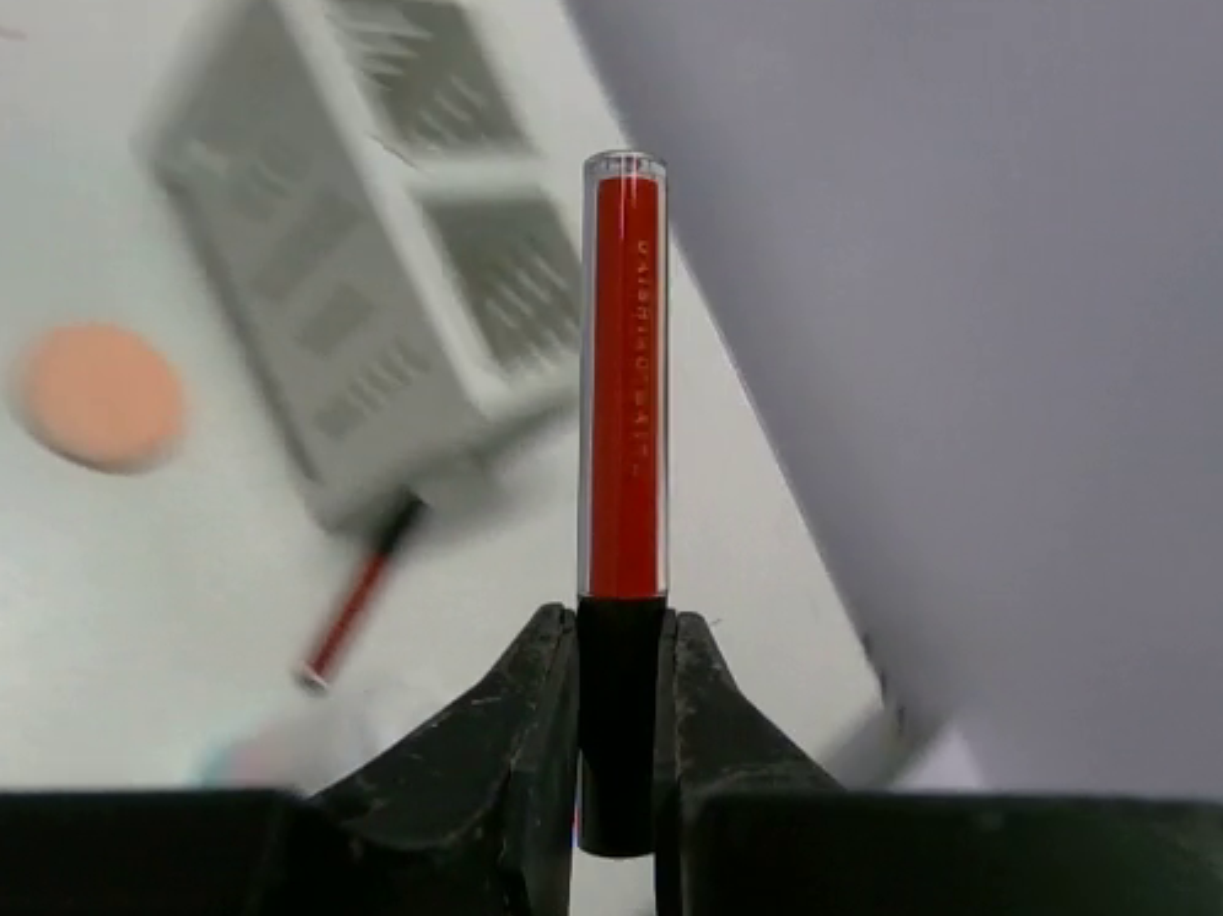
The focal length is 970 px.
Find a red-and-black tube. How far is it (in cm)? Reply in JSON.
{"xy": [620, 359], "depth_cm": 14.1}
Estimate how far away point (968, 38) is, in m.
0.59
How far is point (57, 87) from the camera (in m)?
0.41
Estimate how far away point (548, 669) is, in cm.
11.4
